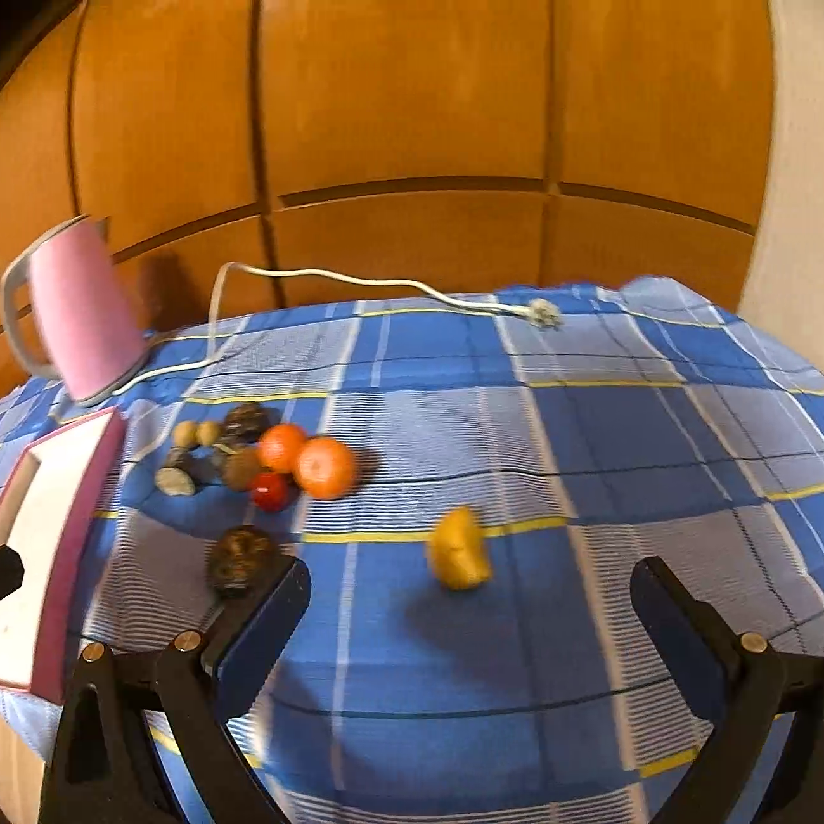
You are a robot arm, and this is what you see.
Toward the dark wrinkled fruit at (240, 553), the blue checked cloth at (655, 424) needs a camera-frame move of 291mm to the left, 78mm down and 128mm back.
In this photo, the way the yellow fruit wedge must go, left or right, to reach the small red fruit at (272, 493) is left.
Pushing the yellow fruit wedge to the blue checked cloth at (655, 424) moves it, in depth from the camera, farther
